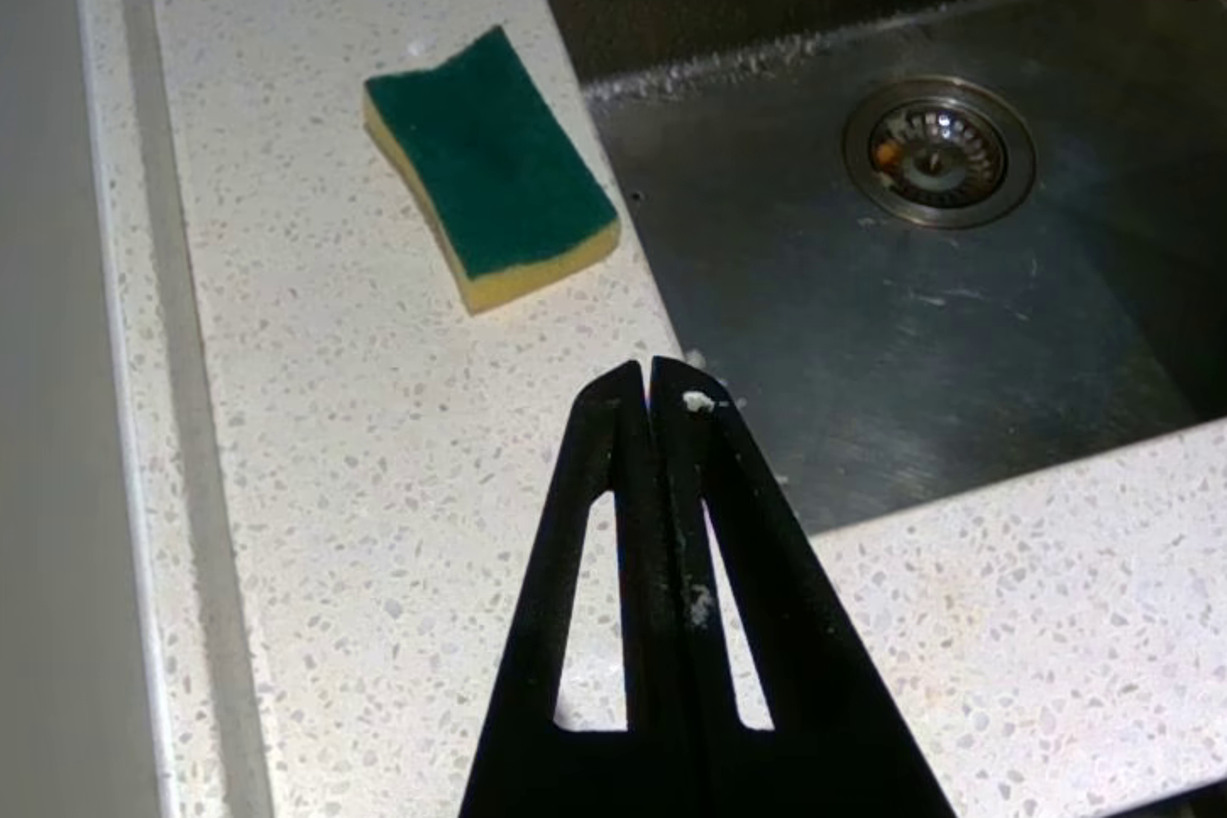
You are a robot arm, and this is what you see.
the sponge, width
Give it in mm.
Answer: About 57 mm across.
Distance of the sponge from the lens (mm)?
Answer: 397 mm.
